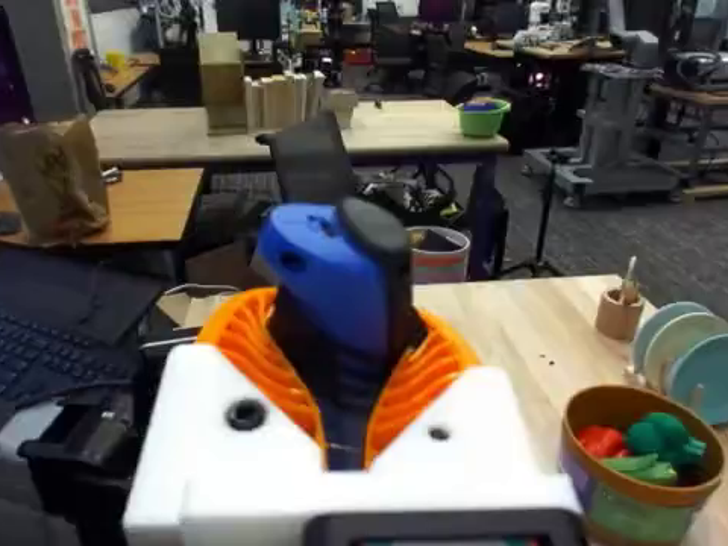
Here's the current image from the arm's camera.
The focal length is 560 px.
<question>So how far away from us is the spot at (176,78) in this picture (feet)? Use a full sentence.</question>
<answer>The spot at (176,78) is at a depth of 17.1 feet.</answer>
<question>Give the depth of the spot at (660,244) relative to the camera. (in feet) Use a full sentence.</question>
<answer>From the lens, the spot at (660,244) is about 10.9 feet away.</answer>
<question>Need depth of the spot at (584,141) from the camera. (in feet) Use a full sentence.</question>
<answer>Measured from the camera, the spot at (584,141) is 13.0 feet away.</answer>
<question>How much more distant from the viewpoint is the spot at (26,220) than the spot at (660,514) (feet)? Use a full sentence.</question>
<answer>The depth of the spot at (26,220) exceeds that of the spot at (660,514) by 2.7 feet.</answer>
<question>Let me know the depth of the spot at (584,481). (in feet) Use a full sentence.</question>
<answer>By my estimate, the spot at (584,481) is 1.7 feet from the camera.</answer>
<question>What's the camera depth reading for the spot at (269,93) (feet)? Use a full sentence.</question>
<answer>Seen from the camera, the spot at (269,93) lies at a depth of 8.5 feet.</answer>
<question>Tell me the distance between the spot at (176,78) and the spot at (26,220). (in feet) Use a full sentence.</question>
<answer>The spot at (26,220) lies at a distance from the spot at (176,78) of about 14.3 feet.</answer>
